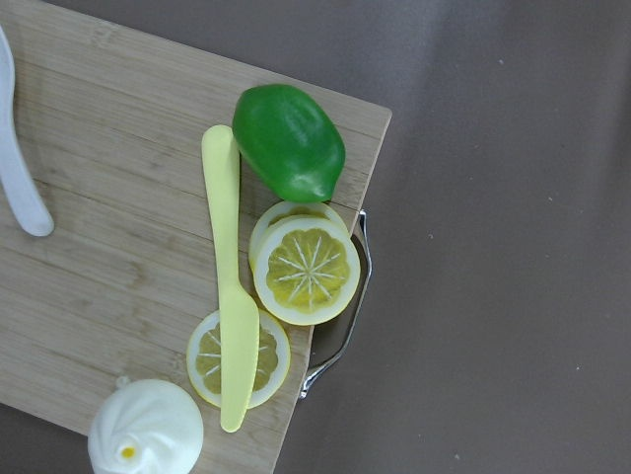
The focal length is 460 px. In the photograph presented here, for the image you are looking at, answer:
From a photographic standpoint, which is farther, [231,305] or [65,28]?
[65,28]

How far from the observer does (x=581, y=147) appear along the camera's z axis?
280 millimetres

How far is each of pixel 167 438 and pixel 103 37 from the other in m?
0.242

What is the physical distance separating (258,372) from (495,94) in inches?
8.70

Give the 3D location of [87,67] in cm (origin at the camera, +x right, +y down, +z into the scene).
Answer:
(-14.4, -10.5, 28.6)

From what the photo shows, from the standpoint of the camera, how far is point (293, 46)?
0.291m

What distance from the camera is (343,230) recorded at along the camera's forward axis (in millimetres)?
255

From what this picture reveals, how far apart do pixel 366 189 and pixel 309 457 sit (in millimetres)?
162

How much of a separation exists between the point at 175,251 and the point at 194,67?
4.50 inches

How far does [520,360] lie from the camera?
270 millimetres

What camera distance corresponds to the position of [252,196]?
10.66 inches

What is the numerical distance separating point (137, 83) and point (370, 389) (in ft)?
0.771

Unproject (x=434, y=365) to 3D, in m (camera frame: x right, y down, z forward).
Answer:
(0.070, 0.077, 0.271)

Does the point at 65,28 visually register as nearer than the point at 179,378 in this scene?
No

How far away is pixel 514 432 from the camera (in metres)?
0.266

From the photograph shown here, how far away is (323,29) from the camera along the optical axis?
11.48 inches

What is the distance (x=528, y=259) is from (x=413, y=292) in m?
0.072

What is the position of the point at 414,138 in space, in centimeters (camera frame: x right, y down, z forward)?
(6.1, -6.0, 28.4)

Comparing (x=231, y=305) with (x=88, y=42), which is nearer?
(x=231, y=305)

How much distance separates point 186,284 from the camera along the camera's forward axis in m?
0.269

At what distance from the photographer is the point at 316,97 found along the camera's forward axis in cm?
27.5
